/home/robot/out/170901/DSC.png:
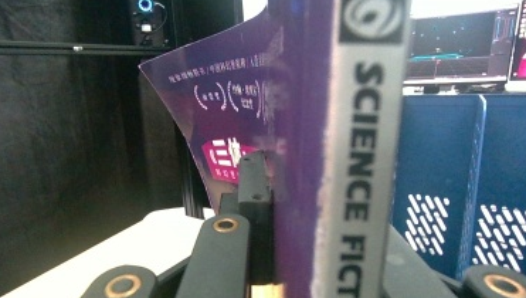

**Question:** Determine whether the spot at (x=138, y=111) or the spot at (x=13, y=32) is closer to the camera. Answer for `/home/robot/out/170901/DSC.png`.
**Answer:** spot at (x=13, y=32)

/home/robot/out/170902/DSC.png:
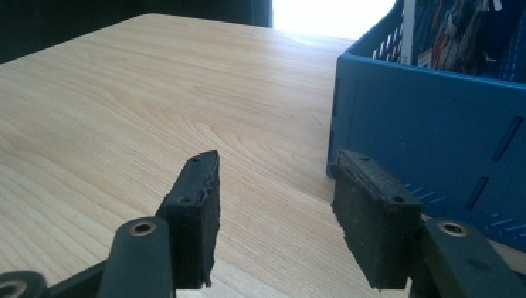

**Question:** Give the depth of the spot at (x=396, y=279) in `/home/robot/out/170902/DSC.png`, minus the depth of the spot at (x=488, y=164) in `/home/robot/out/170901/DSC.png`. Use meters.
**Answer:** -0.30

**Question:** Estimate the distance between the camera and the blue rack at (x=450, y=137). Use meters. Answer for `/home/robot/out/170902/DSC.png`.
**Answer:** 0.16

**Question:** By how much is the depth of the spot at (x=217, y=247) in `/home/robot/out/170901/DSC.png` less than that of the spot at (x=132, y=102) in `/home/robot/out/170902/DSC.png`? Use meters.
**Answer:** 0.26

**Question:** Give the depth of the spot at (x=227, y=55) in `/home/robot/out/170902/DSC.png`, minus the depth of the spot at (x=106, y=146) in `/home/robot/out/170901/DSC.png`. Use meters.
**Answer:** -0.95

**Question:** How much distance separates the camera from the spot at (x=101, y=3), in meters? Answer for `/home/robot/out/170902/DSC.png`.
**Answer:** 1.23

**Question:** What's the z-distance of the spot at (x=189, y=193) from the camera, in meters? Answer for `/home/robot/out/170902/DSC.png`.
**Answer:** 0.08

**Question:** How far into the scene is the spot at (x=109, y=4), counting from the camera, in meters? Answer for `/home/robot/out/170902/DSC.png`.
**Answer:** 1.27

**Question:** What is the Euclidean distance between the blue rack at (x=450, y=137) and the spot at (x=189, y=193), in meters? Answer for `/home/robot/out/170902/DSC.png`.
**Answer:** 0.14

